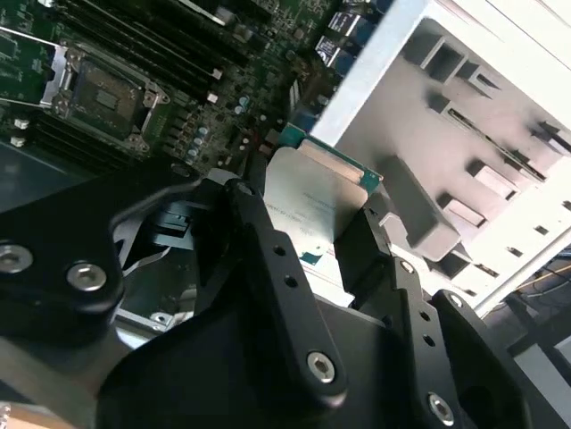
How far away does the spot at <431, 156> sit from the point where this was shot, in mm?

375mm

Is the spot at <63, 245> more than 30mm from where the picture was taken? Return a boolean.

true

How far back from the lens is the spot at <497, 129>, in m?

0.360m

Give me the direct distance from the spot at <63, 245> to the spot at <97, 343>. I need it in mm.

19mm

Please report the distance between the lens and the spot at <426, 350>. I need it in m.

0.080m

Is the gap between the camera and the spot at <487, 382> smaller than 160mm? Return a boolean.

true

